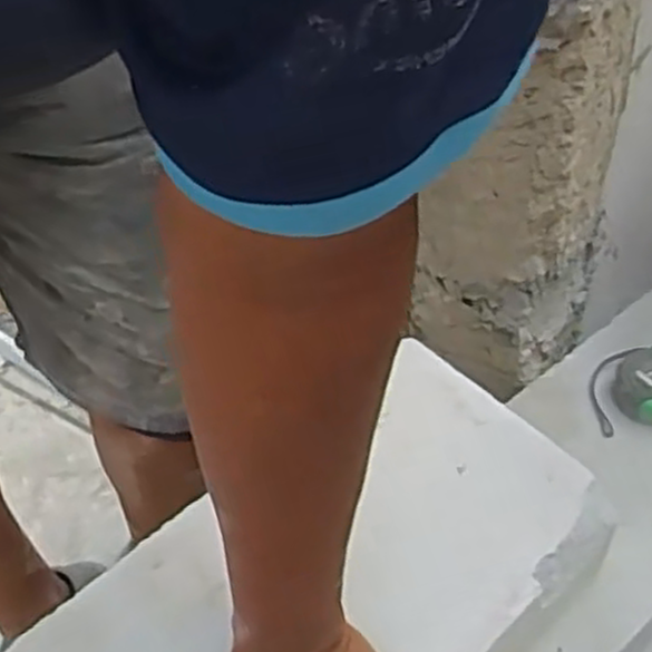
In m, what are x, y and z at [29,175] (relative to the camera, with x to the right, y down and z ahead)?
(-0.174, -0.089, 0.541)

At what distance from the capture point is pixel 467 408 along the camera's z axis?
597mm

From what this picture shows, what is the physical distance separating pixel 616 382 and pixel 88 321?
41.9cm

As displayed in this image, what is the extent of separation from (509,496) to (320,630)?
0.551 ft

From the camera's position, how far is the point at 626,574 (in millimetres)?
607

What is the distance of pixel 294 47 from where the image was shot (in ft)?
0.616

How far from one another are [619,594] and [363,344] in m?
0.398

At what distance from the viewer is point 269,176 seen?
0.778 feet

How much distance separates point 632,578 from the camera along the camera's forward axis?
60.5 cm

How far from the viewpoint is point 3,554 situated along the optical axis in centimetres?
89.5

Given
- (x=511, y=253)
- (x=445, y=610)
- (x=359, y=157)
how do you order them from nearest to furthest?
(x=359, y=157) < (x=445, y=610) < (x=511, y=253)

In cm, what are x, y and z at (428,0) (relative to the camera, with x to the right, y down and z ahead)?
(2.4, -7.5, 20.0)

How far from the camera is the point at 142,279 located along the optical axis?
1.894 ft

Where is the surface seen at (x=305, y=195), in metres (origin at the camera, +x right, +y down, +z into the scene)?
(-0.005, -0.036, 0.239)

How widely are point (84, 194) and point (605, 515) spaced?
15.43 inches

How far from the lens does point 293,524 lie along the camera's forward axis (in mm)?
374

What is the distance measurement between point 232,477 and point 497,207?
0.352 metres

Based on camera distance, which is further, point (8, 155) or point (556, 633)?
point (556, 633)

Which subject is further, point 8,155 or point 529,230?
point 529,230

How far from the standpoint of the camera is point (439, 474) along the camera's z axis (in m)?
0.573

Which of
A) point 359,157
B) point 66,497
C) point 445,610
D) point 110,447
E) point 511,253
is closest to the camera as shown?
point 359,157

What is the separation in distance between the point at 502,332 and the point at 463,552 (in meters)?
0.238

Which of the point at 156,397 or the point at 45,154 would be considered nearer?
the point at 45,154
